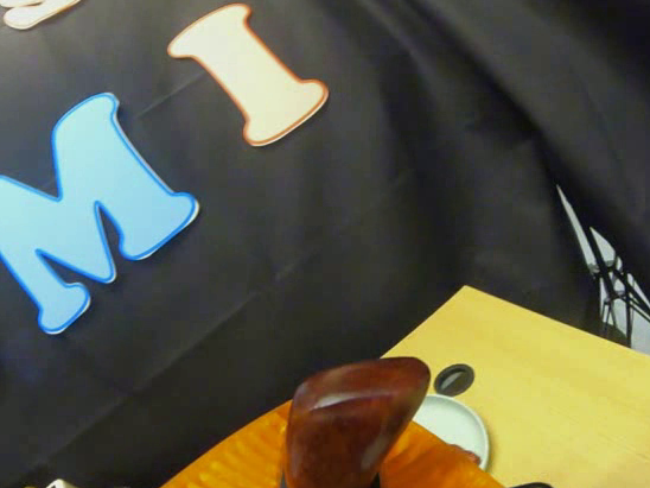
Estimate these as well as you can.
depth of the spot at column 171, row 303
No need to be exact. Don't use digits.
fifty-eight centimetres
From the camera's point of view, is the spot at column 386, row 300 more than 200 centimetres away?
no
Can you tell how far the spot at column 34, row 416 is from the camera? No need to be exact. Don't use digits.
fifty centimetres
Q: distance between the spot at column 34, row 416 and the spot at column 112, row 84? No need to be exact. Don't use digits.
sixty-nine centimetres
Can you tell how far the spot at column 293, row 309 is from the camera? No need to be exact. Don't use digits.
sixty-six centimetres
